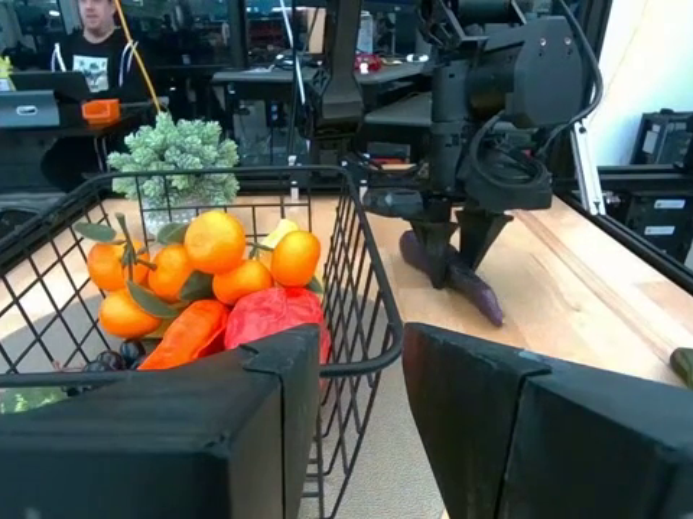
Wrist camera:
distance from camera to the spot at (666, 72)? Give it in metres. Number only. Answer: 2.63
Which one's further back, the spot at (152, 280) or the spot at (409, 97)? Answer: spot at (409, 97)
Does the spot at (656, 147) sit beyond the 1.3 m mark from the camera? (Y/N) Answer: Y
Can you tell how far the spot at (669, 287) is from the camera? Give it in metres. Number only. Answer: 0.49
